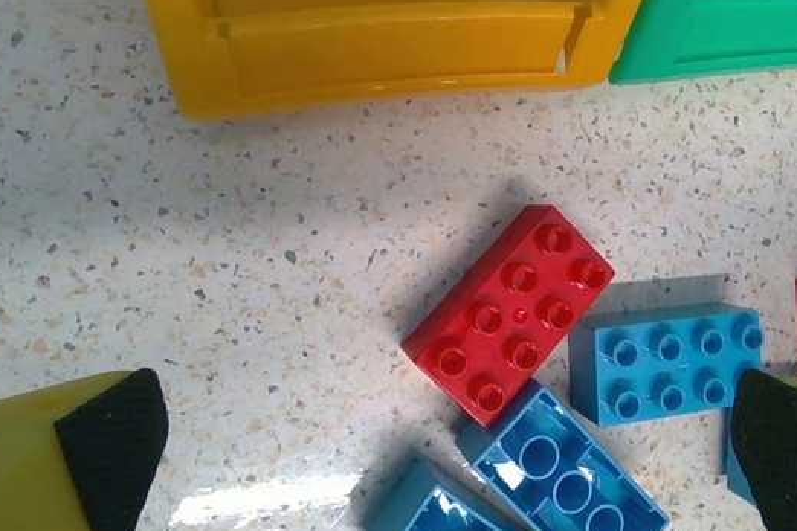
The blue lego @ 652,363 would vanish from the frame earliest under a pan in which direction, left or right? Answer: left
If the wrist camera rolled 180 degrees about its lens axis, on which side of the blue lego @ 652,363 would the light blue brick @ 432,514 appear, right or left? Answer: right
